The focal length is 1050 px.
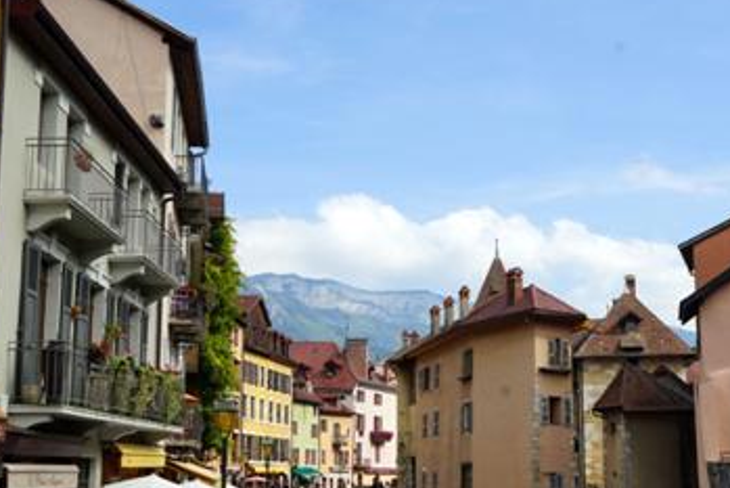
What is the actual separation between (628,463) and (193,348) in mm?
20667

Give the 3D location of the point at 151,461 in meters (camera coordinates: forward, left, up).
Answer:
(22.74, 4.70, -4.79)

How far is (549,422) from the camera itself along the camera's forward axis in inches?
1714

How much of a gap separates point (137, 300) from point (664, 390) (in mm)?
28846

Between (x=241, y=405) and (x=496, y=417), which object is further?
(x=241, y=405)

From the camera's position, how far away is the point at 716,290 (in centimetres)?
3835

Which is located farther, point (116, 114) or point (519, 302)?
point (519, 302)

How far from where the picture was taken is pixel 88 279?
1985 centimetres

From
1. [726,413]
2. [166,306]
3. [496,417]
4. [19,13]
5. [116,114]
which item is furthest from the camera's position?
[496,417]

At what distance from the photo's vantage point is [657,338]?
55136mm

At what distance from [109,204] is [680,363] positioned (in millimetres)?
40881

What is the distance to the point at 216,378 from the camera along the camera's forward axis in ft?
115

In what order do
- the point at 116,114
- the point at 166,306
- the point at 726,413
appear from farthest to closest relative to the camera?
the point at 726,413, the point at 166,306, the point at 116,114

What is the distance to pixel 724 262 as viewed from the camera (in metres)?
40.9

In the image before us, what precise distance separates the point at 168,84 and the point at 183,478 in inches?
416

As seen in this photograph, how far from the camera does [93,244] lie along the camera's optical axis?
63.4ft

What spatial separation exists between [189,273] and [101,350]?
44.1ft

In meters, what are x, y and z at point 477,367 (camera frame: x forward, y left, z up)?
(47.88, -5.16, -5.66)

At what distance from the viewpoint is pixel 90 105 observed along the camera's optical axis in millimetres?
19671

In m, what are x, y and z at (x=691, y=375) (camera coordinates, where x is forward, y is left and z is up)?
(40.59, -12.58, -5.10)

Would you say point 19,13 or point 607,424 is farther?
point 607,424

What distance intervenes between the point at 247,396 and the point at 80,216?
5150 cm

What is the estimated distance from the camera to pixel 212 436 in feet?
112
